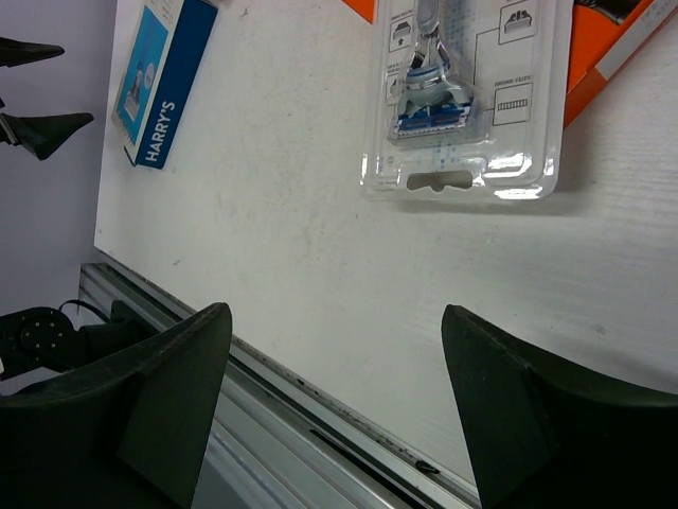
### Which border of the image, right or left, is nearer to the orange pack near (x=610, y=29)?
right

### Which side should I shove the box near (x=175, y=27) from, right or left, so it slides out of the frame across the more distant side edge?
left

